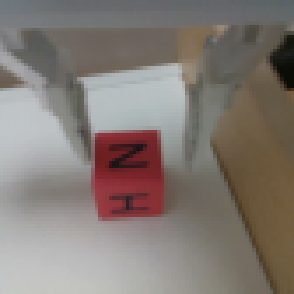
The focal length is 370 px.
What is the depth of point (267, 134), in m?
0.149
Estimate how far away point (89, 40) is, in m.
0.281
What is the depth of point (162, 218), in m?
0.206
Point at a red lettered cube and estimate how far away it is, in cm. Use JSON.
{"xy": [131, 176], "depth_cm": 17.9}
